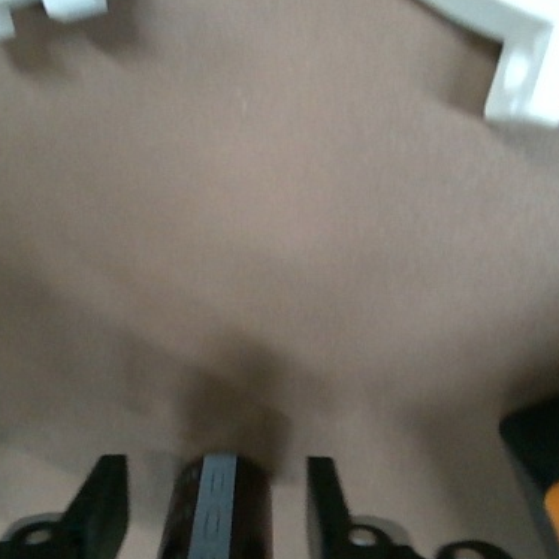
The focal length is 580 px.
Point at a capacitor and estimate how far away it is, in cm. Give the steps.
Location: (212, 553)
Edge pixels: (160, 547), (271, 547)
Size in the image = 271 − 160 = 111 px
True size ≈ 2.6 cm
Distance from the camera = focal length × true size / size in the image = 580 × 2.6 / 111 = 13.6 cm
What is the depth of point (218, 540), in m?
0.13
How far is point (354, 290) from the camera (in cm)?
15.1
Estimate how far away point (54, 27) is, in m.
0.13
